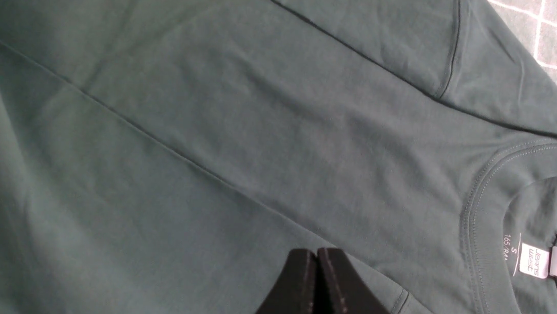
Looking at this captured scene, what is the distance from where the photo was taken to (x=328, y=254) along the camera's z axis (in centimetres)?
11.0

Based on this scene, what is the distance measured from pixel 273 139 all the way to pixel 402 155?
8.8 cm

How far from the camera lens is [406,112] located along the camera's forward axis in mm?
324

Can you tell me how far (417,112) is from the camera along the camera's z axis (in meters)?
0.33

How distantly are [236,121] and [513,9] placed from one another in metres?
0.24

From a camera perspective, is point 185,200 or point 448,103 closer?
point 185,200

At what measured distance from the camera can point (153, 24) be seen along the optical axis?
1.050 ft

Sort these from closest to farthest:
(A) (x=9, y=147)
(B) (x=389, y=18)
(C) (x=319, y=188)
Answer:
(A) (x=9, y=147) → (C) (x=319, y=188) → (B) (x=389, y=18)

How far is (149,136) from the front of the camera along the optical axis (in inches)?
11.65

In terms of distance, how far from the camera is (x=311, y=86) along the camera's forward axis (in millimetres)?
320

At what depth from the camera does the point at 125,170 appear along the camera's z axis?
0.29 meters

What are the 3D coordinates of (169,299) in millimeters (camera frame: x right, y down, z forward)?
(-60, 80, 262)

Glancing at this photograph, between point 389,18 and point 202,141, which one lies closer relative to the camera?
point 202,141

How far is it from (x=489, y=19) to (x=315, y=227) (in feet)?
0.69

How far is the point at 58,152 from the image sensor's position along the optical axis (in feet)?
0.94

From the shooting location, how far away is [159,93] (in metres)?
0.31

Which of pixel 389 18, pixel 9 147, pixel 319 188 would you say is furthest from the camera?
pixel 389 18

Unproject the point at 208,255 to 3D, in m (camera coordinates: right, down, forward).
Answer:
(-0.041, 0.058, 0.277)

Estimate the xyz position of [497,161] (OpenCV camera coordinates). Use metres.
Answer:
(0.153, 0.003, 0.319)

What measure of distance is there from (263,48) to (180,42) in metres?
0.06

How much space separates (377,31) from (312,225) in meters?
0.15

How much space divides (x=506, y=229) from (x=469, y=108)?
0.09m

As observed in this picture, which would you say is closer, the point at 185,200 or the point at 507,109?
the point at 185,200
